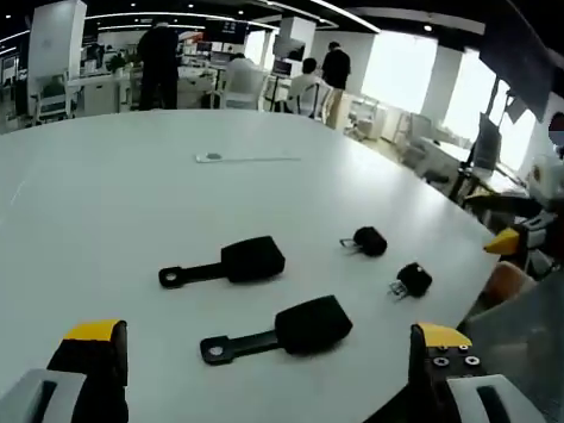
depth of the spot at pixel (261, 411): 17.1 centimeters
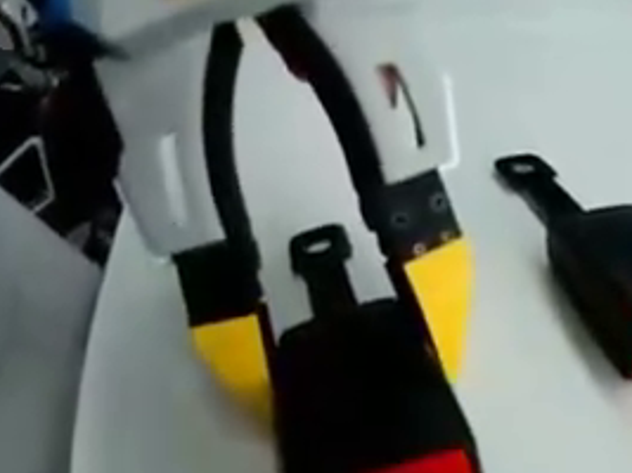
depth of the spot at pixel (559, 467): 12.2 centimeters
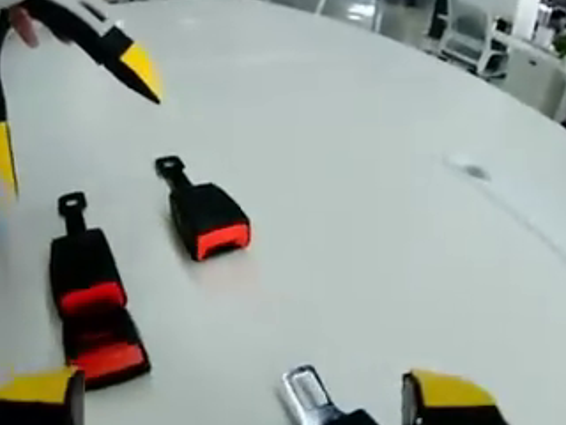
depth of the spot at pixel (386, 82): 71.8 centimeters
